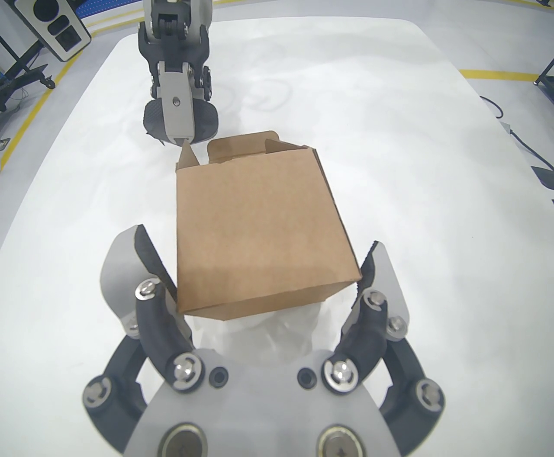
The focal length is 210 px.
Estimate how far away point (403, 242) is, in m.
0.178
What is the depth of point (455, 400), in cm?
12.6
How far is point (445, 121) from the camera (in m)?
0.243
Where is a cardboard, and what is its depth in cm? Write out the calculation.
Position in the image: (262, 240)
Edges: (177, 236), (337, 212)
Size in the image = √((337 - 177)² + (236 - 212)²) = 162 px
Real size ≈ 8.1 cm
Distance = focal length × real size / size in the image = 210 × 8.1 / 162 = 10.5 cm
